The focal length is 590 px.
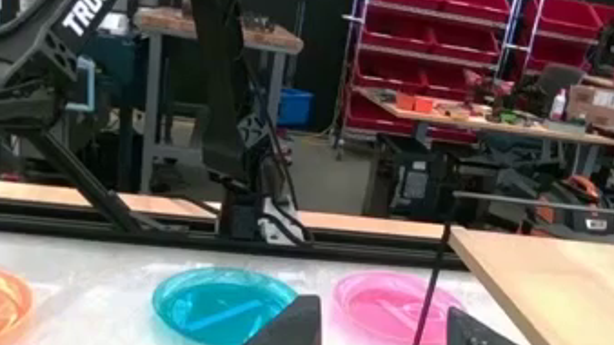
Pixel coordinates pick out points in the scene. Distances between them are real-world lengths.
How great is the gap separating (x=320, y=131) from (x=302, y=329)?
4309 millimetres

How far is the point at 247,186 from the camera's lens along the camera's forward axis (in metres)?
0.734

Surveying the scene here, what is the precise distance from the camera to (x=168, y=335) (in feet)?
1.769

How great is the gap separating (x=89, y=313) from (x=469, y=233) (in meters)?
0.359

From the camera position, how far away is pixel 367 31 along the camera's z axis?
3991mm

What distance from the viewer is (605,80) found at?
3.538 metres

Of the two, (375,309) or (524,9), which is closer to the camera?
(375,309)

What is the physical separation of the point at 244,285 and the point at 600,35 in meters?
3.892

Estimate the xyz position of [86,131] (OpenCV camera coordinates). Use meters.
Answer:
(-1.032, -0.187, 2.796)

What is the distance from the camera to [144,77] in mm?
2706

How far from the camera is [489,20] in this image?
3.915 m

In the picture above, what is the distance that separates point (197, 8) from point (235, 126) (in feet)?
0.446

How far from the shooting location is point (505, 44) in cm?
404.1

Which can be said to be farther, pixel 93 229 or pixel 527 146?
pixel 527 146

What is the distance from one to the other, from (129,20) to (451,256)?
2215 mm

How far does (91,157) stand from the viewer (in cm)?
293.4

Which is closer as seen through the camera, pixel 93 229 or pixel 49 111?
pixel 49 111

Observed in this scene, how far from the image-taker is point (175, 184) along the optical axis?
302.7cm

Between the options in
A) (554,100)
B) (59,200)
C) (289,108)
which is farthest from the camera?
(289,108)

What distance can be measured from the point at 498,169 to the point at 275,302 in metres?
2.704

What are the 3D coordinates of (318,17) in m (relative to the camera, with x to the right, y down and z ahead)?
(0.090, -1.140, 4.449)

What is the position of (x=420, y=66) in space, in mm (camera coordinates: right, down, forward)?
(745, -689, 3903)

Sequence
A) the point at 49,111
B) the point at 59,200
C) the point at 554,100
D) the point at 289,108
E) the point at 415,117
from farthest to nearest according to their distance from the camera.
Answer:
1. the point at 289,108
2. the point at 554,100
3. the point at 415,117
4. the point at 59,200
5. the point at 49,111
